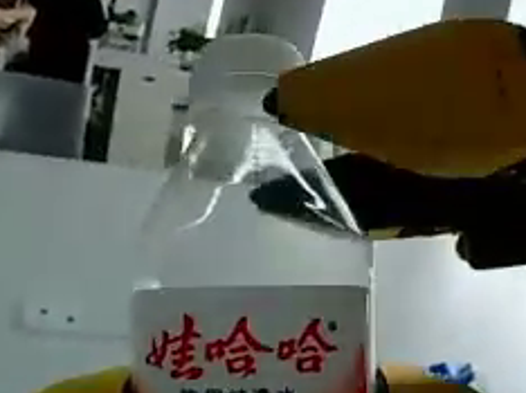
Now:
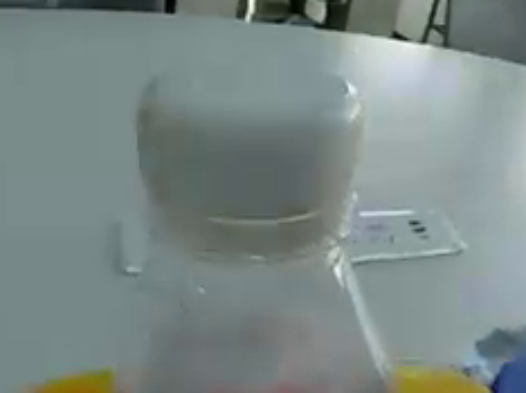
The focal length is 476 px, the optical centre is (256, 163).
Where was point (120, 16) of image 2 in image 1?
[56, 162]
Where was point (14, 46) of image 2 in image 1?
out of view
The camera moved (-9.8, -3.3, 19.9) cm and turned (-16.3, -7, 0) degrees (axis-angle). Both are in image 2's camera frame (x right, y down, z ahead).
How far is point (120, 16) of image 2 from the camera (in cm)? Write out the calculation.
In image 1: (56, 162)
Lens distortion: too large to triangulate
Depth ≈ 77.2 cm
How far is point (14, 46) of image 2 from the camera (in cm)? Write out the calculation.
In image 1: out of view, so can't triangulate
Depth ≈ 59.9 cm
